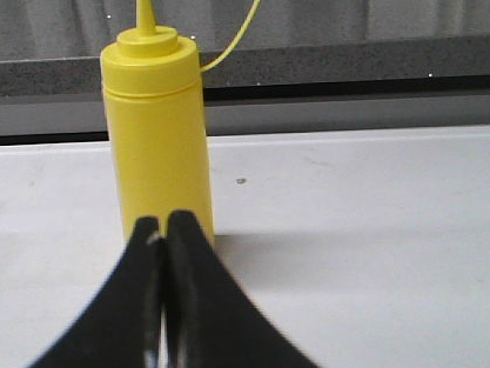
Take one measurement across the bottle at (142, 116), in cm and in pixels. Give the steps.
Actual size: about 5.9 cm
Endpoints: (107, 119), (203, 111)
Apparent size = sqrt((203 - 107)^2 + (119 - 111)^2) = 96 px
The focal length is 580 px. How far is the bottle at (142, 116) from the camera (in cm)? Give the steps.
Depth = focal length * actual size / apparent size = 580 * 5.9 / 96 = 35.6 cm
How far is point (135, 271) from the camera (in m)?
0.09
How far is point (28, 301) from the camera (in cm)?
39.8
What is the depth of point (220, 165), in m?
0.55
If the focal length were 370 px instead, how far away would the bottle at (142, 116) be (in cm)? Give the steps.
Depth = focal length * actual size / apparent size = 370 * 5.9 / 96 = 22.7 cm
